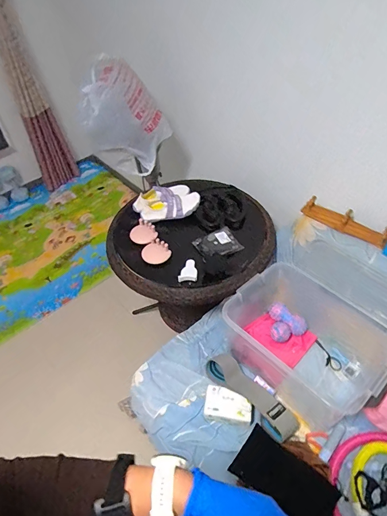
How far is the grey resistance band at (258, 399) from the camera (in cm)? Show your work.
Edge pixels: (211, 359), (293, 435)
Actual span ≈ 34.3 cm
Span in the image = √((293 − 211)² + (435 − 359)²) = 112 px
Focal length ≈ 340 px
Distance = focal length × actual span ÷ span in the image = 340 × 34.3 ÷ 112 = 104.1 cm
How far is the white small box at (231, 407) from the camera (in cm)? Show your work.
Edge pixels: (204, 400), (252, 409)
Actual span ≈ 15.1 cm
Span in the image = √((252 − 204)² + (409 − 400)²) = 49 px
Distance = focal length × actual span ÷ span in the image = 340 × 15.1 ÷ 49 = 104.8 cm
